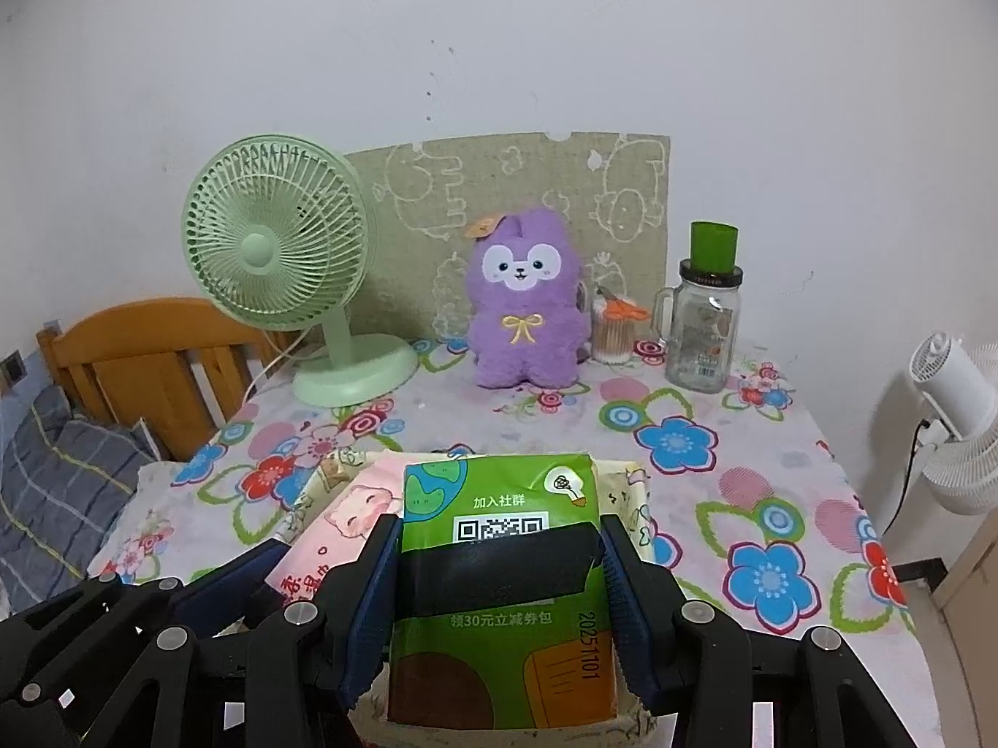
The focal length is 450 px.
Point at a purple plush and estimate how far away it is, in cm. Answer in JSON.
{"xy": [527, 299], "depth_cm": 48.2}
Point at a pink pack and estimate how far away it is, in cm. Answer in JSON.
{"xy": [334, 532], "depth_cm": 14.1}
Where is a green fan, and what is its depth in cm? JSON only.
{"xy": [283, 262], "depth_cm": 37.7}
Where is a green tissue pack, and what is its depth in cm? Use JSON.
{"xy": [502, 569], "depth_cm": 9.9}
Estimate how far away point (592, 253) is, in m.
0.554
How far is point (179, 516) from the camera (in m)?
0.364
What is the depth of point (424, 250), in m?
0.585
